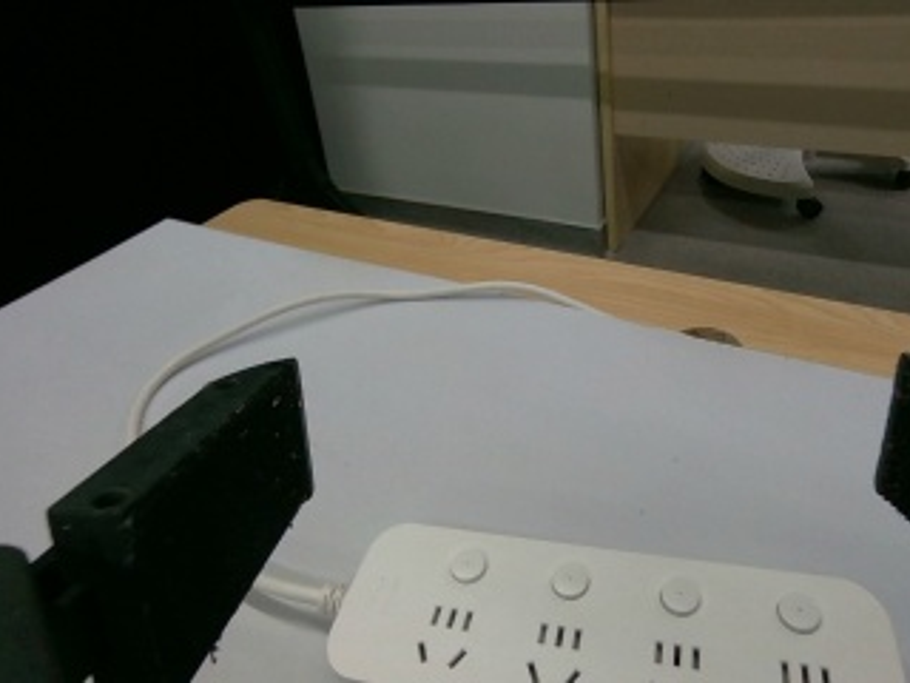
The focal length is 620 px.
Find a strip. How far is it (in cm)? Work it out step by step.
Pixel: (604, 610)
Endpoints: (345, 603), (880, 603)
Span in the image = 880 - 345 = 535 px
Real span ~ 20.3 cm
Depth = focal length * real span / span in the image = 620 * 20.3 / 535 = 23.5 cm
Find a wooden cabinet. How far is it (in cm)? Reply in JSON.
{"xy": [857, 72], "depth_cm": 121.5}
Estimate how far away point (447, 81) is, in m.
1.428
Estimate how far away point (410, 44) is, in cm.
140.4
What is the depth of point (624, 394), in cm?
37.6
